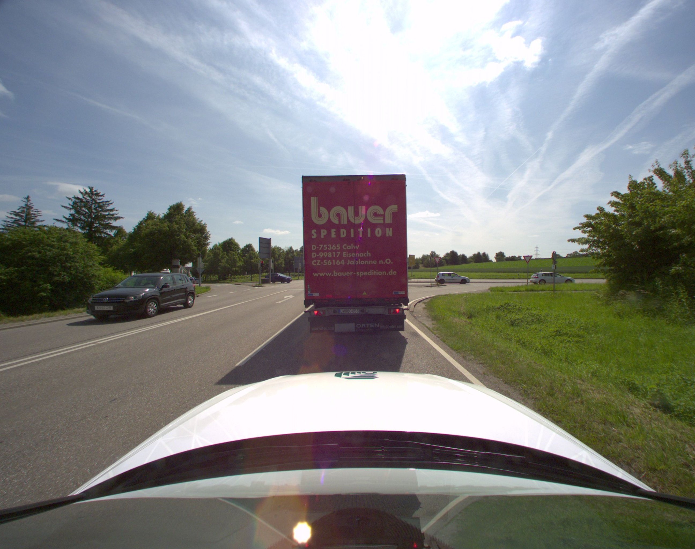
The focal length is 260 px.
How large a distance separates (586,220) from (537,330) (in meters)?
7.97

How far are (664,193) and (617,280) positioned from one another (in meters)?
5.44

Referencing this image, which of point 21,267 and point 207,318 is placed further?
point 21,267

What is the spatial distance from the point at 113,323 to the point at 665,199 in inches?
653

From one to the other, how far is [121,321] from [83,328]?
1204mm

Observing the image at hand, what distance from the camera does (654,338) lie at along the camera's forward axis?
230 inches

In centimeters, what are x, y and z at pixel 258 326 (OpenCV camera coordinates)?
(-278, 155, 769)

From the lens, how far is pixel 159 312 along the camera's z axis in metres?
9.86

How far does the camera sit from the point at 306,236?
6427 millimetres

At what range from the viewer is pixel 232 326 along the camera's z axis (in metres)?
7.63

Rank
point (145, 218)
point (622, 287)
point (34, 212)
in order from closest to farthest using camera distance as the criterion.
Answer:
point (622, 287)
point (145, 218)
point (34, 212)

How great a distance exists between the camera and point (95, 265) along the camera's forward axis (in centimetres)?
1502

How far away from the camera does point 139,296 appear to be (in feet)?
30.4

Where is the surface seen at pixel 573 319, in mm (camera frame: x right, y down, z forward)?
(6724, 1398, 7899)

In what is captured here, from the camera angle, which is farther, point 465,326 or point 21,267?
point 21,267

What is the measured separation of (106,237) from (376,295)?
59870mm

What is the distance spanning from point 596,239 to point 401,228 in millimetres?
10819

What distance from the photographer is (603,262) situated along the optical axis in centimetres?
1036

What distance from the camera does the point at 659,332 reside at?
652 centimetres

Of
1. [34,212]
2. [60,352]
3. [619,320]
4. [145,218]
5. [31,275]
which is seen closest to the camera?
[60,352]

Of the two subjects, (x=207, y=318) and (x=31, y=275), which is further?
(x=31, y=275)

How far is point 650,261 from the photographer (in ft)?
32.4

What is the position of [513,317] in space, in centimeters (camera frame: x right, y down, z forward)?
(567, 154, 917)
